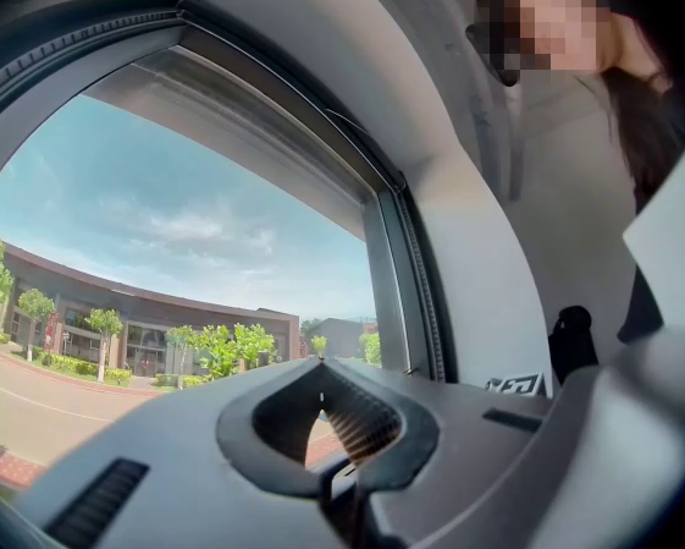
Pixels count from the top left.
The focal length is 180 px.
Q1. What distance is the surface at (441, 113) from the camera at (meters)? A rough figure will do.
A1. 0.44 m

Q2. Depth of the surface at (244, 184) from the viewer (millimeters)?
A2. 349 mm

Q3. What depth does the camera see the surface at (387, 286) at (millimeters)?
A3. 584 mm

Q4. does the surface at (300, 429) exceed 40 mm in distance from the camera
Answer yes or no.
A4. yes

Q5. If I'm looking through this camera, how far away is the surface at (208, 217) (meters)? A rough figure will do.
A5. 0.29 m

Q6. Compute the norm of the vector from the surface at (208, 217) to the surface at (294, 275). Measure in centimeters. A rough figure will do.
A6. 22 cm

